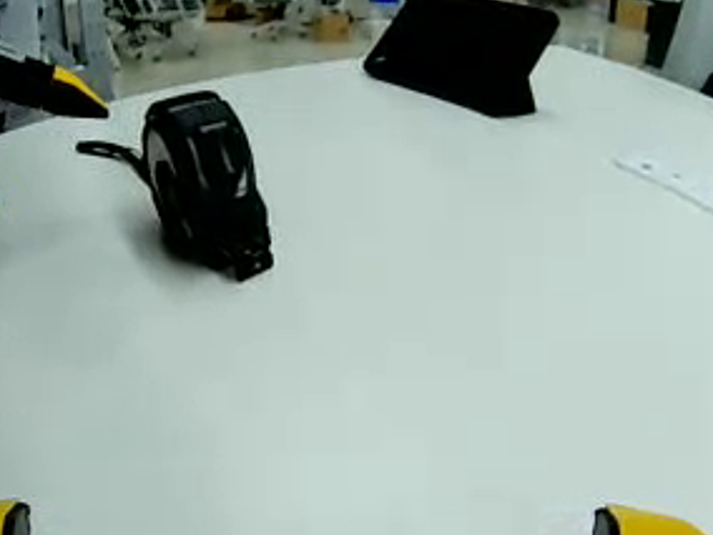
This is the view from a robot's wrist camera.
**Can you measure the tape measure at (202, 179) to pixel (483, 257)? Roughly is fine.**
approx 17 centimeters

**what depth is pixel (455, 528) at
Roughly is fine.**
It's roughly 17 centimeters from the lens.

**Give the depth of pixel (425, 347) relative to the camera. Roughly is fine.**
It's about 25 centimeters away.

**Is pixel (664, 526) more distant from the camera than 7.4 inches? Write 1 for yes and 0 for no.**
0

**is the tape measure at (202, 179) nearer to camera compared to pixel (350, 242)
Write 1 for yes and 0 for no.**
1

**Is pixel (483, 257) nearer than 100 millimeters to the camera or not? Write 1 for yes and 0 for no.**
0

